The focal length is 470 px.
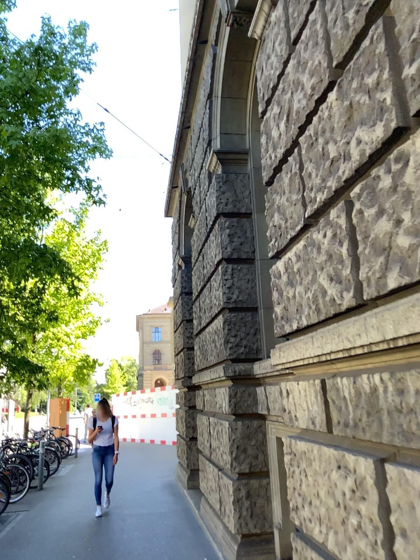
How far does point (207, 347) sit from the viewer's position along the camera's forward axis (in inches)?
190

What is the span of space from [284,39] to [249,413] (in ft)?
10.3

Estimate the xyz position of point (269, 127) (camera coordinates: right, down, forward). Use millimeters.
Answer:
(371, -967, 2973)

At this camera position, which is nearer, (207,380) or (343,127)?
(343,127)

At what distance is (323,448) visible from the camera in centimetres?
212

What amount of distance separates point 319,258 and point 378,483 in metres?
0.98

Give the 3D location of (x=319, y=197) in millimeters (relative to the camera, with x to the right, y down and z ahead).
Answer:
(507, -381, 2176)

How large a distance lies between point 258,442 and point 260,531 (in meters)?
0.78

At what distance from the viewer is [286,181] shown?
104 inches

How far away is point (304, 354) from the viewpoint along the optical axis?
235 cm

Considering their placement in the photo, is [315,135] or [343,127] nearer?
[343,127]

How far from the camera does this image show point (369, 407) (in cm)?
174

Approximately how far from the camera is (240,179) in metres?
5.00

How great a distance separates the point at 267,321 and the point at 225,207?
1277 millimetres

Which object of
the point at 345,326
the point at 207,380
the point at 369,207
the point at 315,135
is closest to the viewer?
the point at 369,207

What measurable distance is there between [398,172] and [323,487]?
1438 millimetres

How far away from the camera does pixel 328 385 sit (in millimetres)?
2090

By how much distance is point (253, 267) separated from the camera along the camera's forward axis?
4.77m

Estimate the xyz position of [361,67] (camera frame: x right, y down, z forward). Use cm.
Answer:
(57, -81, 178)

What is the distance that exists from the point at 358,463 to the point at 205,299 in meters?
3.25

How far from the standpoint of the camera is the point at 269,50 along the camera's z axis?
2959 millimetres

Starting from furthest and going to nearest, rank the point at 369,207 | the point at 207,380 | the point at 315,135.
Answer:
1. the point at 207,380
2. the point at 315,135
3. the point at 369,207

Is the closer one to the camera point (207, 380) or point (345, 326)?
point (345, 326)
